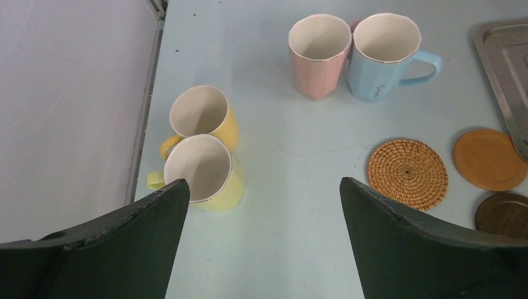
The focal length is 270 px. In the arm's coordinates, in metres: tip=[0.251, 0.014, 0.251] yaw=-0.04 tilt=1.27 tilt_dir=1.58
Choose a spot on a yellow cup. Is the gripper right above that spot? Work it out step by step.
Yellow cup: pixel (202, 114)
Where the gripper would land: (293, 230)
Error right in the picture ≈ -0.121 m
Error up in the picture ≈ 0.158 m
Picture right, in the arm's axes = (cos(yaw), sin(yaw)) = (cos(-0.04), sin(-0.04)) = (0.999, -0.040)
Picture up, in the arm's axes = (-sin(yaw), cos(yaw)) = (0.040, 0.999)
Move = error right * picture right + error up * picture up = -0.121 * (0.999, -0.040) + 0.158 * (0.040, 0.999) = (-0.115, 0.163) m
Target = tip + move = (0.251, 0.014) + (-0.115, 0.163) = (0.136, 0.177) m
Distance to move = sqrt((-0.115)^2 + 0.163^2) = 0.199 m
Lined up (within 0.02 m)? 0.199 >= 0.02, so no
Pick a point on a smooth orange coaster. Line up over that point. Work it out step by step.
Smooth orange coaster: pixel (490, 165)
Where the gripper would land: (293, 230)
Error right in the picture ≈ 0.275 m
Error up in the picture ≈ 0.080 m
Picture right, in the arm's axes = (cos(yaw), sin(yaw)) = (cos(-0.04), sin(-0.04)) = (0.999, -0.040)
Picture up, in the arm's axes = (-sin(yaw), cos(yaw)) = (0.040, 0.999)
Move = error right * picture right + error up * picture up = 0.275 * (0.999, -0.040) + 0.080 * (0.040, 0.999) = (0.278, 0.069) m
Target = tip + move = (0.251, 0.014) + (0.278, 0.069) = (0.529, 0.083) m
Distance to move = sqrt(0.278^2 + 0.069^2) = 0.286 m
Lined up to begin with (within 0.02 m)? 0.286 >= 0.02, so no
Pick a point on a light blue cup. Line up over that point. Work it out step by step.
Light blue cup: pixel (387, 38)
Where the gripper would land: (293, 230)
Error right in the picture ≈ 0.146 m
Error up in the picture ≈ 0.240 m
Picture right, in the arm's axes = (cos(yaw), sin(yaw)) = (cos(-0.04), sin(-0.04)) = (0.999, -0.040)
Picture up, in the arm's axes = (-sin(yaw), cos(yaw)) = (0.040, 0.999)
Move = error right * picture right + error up * picture up = 0.146 * (0.999, -0.040) + 0.240 * (0.040, 0.999) = (0.155, 0.234) m
Target = tip + move = (0.251, 0.014) + (0.155, 0.234) = (0.406, 0.248) m
Distance to move = sqrt(0.155^2 + 0.234^2) = 0.281 m
Lined up to begin with (within 0.02 m)? 0.281 >= 0.02, so no
